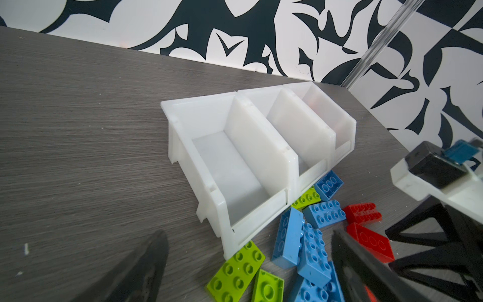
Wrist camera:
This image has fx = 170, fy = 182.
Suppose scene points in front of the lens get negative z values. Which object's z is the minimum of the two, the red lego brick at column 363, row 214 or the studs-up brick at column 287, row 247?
the red lego brick
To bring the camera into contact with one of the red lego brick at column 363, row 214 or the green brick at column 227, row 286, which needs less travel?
the green brick
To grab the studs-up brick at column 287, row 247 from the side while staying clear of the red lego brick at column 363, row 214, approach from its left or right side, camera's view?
left
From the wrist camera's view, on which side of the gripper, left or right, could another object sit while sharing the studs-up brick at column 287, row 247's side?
right
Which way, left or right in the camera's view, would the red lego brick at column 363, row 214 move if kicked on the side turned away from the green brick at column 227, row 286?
left
